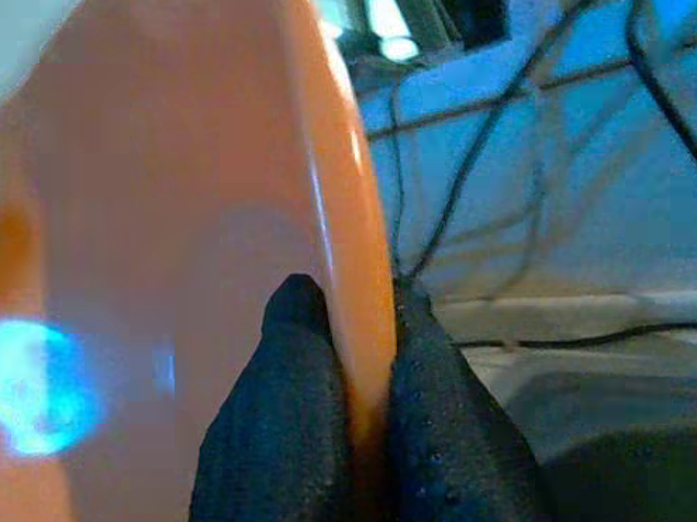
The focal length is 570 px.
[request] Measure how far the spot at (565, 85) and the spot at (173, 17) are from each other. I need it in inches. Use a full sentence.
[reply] Measured in 3D, the distance from the spot at (565, 85) to the spot at (173, 17) is 13.4 in.
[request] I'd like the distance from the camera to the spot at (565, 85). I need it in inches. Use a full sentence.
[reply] Looking through the camera, the spot at (565, 85) is about 15.5 in away.
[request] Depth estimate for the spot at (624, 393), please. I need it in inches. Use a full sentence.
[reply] The spot at (624, 393) is at a depth of 14.1 in.
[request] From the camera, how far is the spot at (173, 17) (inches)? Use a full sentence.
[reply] From the lens, the spot at (173, 17) is about 4.6 in away.
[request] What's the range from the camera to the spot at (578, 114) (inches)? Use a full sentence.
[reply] The image puts the spot at (578, 114) at a depth of 15.8 in.
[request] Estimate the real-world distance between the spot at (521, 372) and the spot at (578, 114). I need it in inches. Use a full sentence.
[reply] Taking depth into account, the spot at (521, 372) and the spot at (578, 114) are 7.4 in apart.
